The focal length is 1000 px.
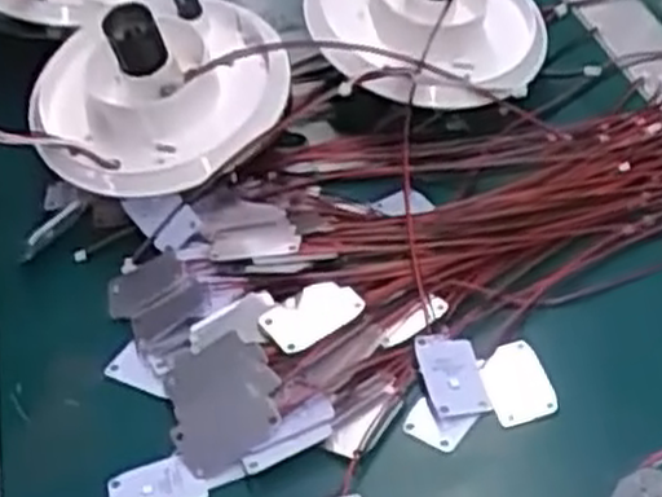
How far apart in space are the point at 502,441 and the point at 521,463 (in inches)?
0.51

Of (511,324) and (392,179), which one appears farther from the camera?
(392,179)

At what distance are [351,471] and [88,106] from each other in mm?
229

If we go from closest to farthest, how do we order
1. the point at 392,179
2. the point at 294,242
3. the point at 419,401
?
the point at 419,401, the point at 294,242, the point at 392,179

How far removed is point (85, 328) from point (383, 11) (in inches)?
8.68

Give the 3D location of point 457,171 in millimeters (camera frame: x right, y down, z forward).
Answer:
(63, -38, 505)

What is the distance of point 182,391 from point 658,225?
9.03 inches

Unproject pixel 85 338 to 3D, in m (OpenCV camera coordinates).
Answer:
(-0.107, 0.041, 0.458)

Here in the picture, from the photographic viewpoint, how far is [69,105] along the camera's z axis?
0.511m

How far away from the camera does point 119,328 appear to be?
459mm

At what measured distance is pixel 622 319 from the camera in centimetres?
42.6

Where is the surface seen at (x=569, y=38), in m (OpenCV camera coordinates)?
(0.143, -0.125, 0.606)

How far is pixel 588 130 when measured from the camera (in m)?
0.509

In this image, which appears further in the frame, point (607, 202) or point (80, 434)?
point (607, 202)

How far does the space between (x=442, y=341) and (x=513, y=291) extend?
4.5 centimetres

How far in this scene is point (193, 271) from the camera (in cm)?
46.0

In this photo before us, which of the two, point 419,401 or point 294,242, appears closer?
point 419,401

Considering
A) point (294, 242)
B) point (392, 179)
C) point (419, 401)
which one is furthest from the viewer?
point (392, 179)

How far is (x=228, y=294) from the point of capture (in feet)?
1.450

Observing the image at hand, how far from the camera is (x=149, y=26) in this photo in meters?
0.493

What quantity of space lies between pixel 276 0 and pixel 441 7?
25.6cm

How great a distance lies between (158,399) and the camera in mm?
425

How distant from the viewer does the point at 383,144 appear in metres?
0.524
